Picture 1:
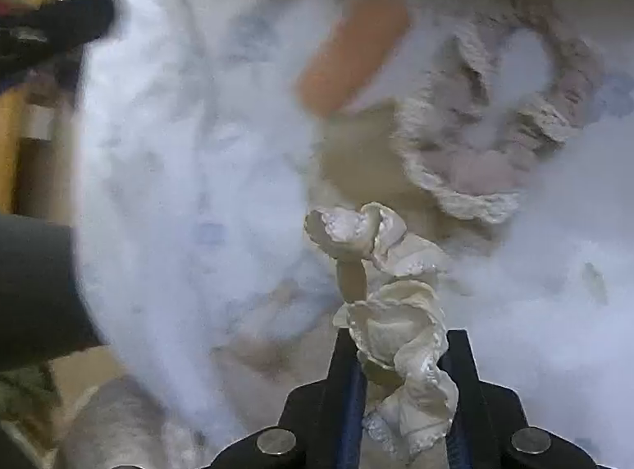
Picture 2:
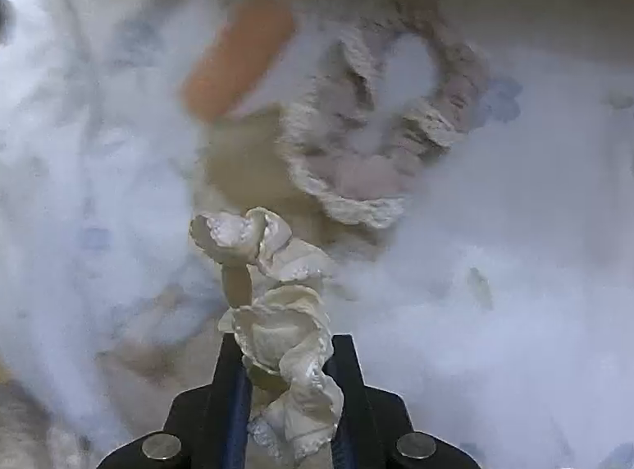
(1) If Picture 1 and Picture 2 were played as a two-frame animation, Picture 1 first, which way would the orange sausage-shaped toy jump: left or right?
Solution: Left
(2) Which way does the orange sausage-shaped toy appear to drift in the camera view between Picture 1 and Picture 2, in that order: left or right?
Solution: Left
